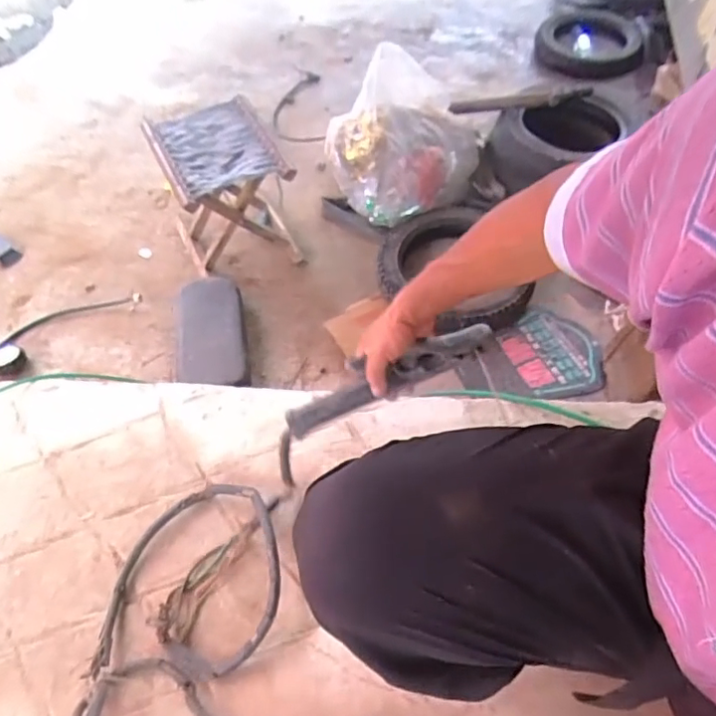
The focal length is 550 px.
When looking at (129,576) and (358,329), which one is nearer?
(129,576)

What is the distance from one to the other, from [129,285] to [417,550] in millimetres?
1193

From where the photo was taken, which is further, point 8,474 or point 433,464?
point 8,474

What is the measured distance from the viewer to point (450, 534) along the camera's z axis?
351 millimetres

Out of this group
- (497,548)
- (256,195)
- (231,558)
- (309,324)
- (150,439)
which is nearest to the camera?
(497,548)

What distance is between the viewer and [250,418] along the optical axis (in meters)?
0.896

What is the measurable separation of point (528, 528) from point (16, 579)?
847 millimetres

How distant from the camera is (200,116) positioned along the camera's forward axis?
1242 millimetres

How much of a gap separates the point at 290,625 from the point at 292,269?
89.6cm

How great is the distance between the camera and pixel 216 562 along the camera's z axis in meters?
0.789

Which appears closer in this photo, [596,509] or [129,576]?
[596,509]

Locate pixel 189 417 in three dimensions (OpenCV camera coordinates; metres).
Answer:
(-0.289, 0.101, 0.951)

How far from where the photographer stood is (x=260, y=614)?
2.432 feet

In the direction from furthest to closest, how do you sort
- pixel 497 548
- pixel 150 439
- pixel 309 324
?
pixel 309 324 → pixel 150 439 → pixel 497 548

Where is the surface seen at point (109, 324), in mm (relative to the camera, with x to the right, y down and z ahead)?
(-578, -78, 1293)

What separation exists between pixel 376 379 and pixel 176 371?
0.664m

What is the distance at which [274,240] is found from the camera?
1381mm

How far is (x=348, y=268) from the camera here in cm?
139.9

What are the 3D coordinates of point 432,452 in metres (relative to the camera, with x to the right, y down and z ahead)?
(0.053, 0.067, 0.394)

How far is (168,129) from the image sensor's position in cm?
122.5

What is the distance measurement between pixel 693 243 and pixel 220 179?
3.532ft

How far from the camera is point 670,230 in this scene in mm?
277

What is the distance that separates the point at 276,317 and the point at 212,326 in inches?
5.88
